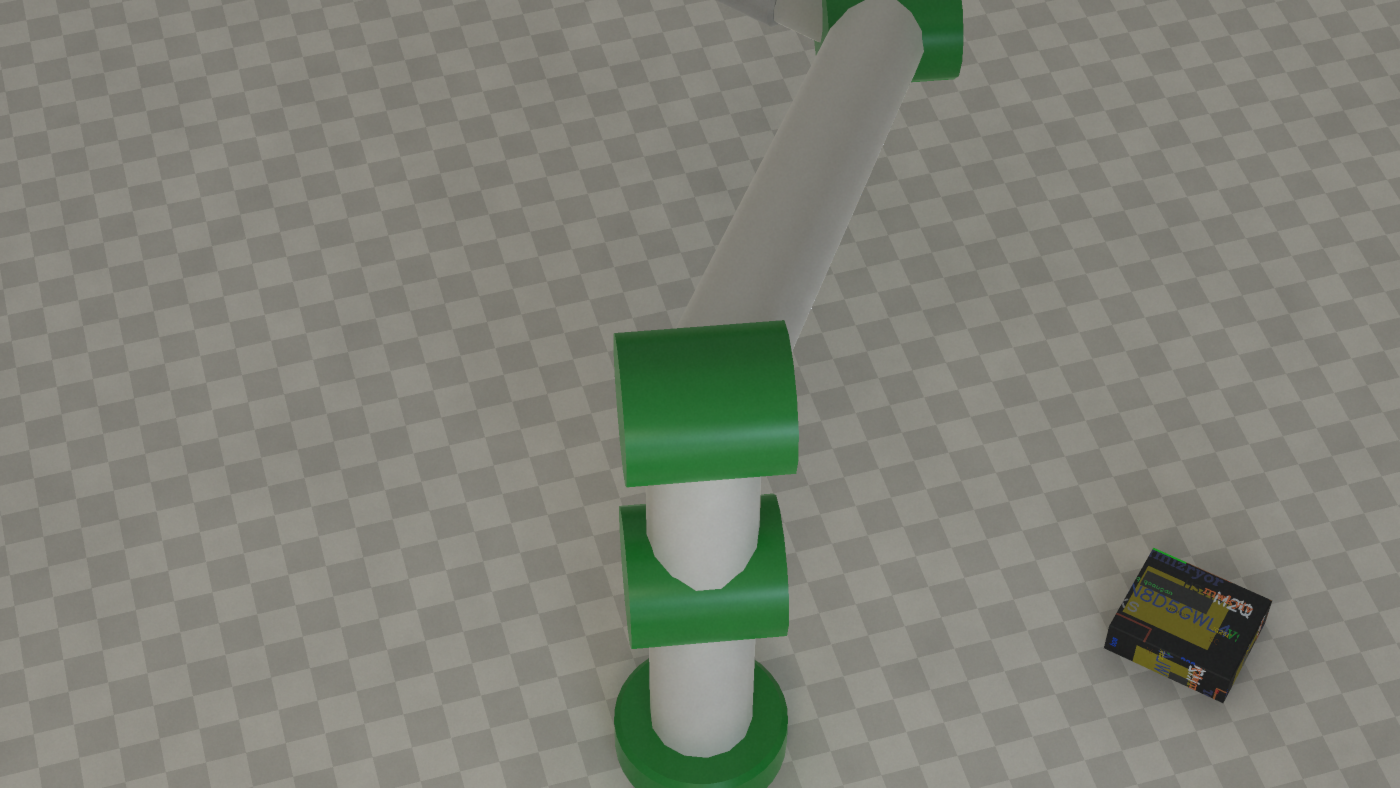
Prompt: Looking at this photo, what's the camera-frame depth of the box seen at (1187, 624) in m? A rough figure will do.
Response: 1.7 meters

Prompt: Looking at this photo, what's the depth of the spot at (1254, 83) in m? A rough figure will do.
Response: 2.0 meters

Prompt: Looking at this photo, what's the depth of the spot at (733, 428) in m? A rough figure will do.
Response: 1.3 meters

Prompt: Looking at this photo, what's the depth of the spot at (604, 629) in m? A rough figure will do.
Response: 1.7 meters

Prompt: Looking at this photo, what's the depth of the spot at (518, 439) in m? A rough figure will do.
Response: 1.8 meters

